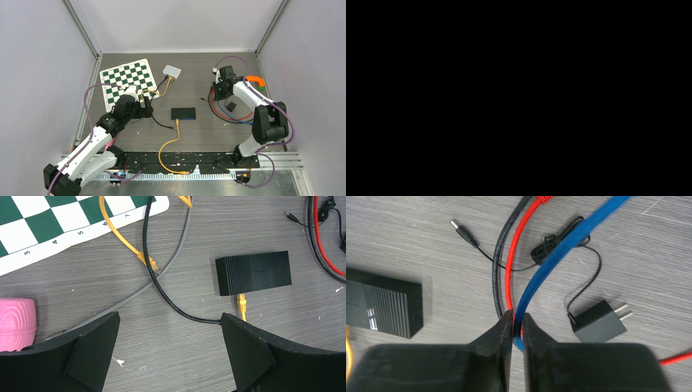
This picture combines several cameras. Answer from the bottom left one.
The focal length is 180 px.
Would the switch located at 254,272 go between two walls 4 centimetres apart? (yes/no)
No
